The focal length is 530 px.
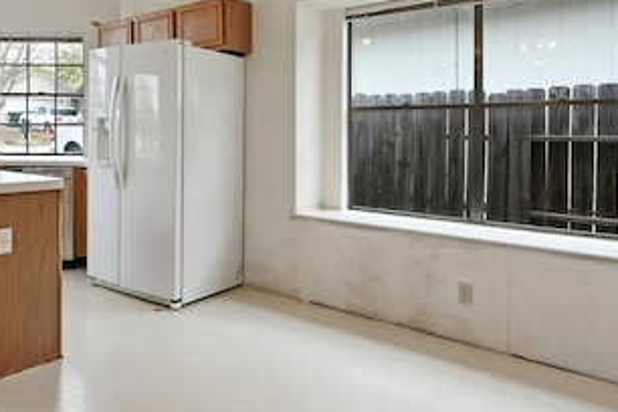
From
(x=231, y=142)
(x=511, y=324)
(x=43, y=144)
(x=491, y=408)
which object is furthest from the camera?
(x=43, y=144)

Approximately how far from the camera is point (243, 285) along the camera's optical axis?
4.14 metres

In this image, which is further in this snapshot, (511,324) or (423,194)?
(423,194)

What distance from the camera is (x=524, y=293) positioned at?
3190 millimetres

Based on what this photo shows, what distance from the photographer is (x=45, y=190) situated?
242 centimetres

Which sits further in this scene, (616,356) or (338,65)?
(338,65)

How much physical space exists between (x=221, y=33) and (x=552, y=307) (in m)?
2.53

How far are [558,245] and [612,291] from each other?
30 cm

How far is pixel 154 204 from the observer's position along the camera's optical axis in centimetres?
346

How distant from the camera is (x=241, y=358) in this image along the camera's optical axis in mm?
2867

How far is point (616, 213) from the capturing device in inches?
136

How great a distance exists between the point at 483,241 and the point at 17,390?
251cm

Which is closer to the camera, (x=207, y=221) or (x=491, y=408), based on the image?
(x=491, y=408)

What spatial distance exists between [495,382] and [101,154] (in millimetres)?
2696

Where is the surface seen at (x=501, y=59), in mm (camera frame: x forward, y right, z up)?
(3577, 1141, 936)

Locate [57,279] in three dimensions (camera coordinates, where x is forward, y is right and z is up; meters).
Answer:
(2.51, -1.26, -0.37)

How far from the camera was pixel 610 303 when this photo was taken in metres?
3.01

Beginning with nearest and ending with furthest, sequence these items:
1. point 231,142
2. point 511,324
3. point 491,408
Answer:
point 491,408, point 511,324, point 231,142

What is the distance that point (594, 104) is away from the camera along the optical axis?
3415 mm

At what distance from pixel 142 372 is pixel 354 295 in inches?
61.5

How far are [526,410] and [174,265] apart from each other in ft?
6.48

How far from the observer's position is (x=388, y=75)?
3.92 meters

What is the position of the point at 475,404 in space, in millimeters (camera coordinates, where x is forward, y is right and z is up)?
(2663, 660, -829)
